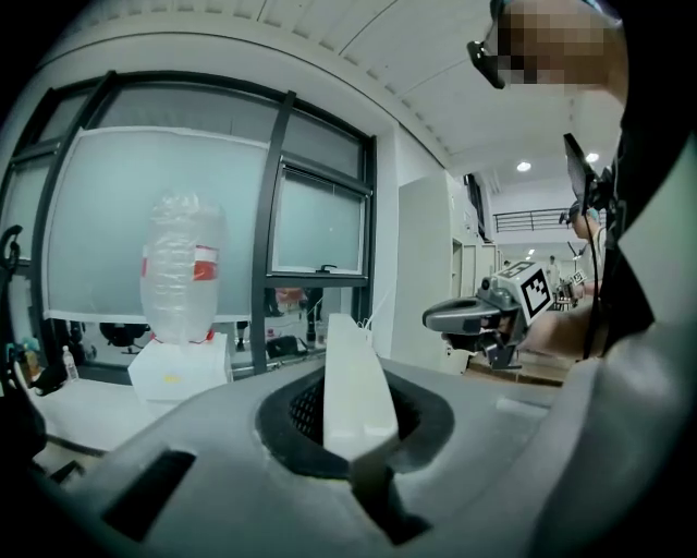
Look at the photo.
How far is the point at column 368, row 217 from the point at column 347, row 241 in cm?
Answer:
31
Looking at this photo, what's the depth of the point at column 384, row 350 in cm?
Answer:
131
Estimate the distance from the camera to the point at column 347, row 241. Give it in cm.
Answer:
142
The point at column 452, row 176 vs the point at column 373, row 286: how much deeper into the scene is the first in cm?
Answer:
59
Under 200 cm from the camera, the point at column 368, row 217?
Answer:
yes
